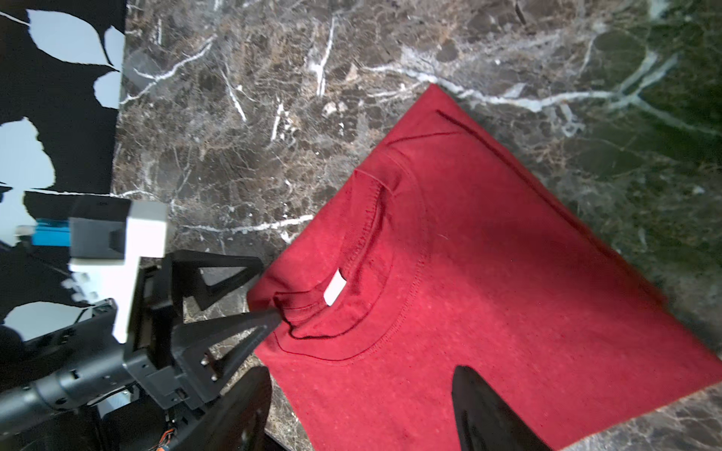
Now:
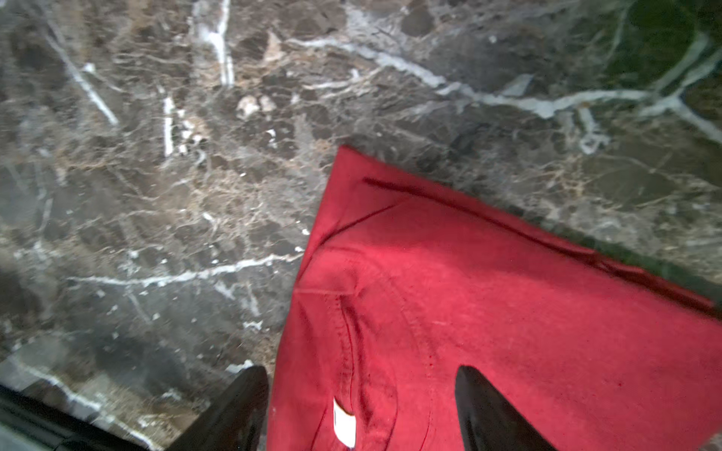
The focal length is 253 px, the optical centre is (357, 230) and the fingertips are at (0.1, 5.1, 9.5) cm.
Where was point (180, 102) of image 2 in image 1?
[287, 107]
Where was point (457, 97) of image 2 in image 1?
[471, 99]
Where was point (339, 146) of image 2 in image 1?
[385, 133]
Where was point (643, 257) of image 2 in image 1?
[621, 220]
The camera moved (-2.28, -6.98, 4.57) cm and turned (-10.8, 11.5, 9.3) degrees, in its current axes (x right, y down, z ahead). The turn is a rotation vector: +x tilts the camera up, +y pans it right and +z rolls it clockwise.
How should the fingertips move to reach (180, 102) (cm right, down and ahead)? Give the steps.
In image 1: (287, 107)
Lens distortion: small, but non-square pixels can throw off triangulation
Estimated depth ~ 17.8 cm
Right of the camera ~ -12.5 cm
Down from the camera ~ -8.4 cm
Offset = (right, down, depth) - fingertips = (-12.5, -8.4, 17.8) - (0.1, 5.1, 9.5) = (-12.6, -13.5, 8.3) cm
Between the fingers? no
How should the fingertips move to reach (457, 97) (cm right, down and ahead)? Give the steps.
In image 1: (471, 99)
Lens distortion: small
Corrected for the turn = (471, 99) rotated by (10.8, -11.5, -9.3) degrees = (397, 28)
Disparity in y = 28 - 97 = -69 px
Pixels from centre = 28 - 230 = -202 px
Depth = (focal length * move down - pixels from centre * move ahead) / disparity = (253 * (-6.98) - (-202) * 4.57) / (-69) = (-1765.94 - (-923.14)) / (-69) = -842.8 / (-69) = 12.2 cm
Right of the camera ~ 4.9 cm
Down from the camera ~ -6.0 cm
Offset = (right, down, depth) - fingertips = (4.9, -6.0, 12.2) - (0.1, 5.1, 9.5) = (4.8, -11.1, 2.7) cm
Between the fingers? no
